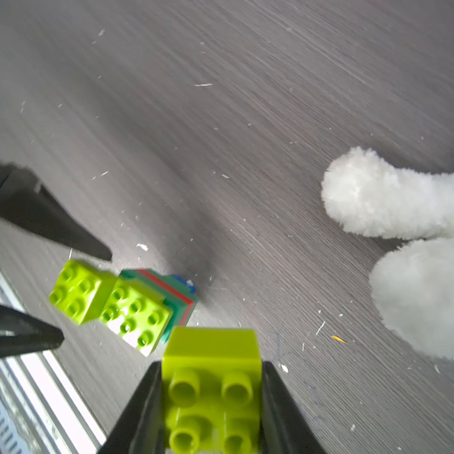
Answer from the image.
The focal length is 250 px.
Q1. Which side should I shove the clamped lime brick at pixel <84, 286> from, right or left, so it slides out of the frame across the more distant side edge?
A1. left

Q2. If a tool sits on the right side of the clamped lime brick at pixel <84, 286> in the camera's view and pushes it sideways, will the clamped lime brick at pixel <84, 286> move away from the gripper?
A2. yes

